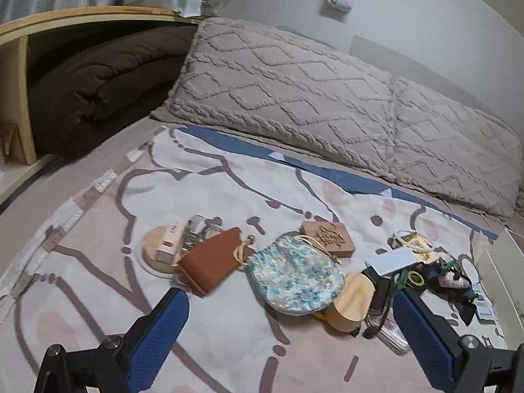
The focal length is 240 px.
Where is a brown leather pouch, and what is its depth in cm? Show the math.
Location: (208, 263)
Opposite edges: (203, 241), (229, 273)
Apparent size = sqrt((229 - 203)^2 + (273 - 241)^2) = 41 px
Real size: about 4.4 cm
Depth = focal length * real size / apparent size = 240 * 4.4 / 41 = 25.8 cm
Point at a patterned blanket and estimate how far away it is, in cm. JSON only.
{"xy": [252, 384], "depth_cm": 18.3}
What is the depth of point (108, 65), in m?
0.293
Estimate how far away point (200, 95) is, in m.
0.541
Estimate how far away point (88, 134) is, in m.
0.327
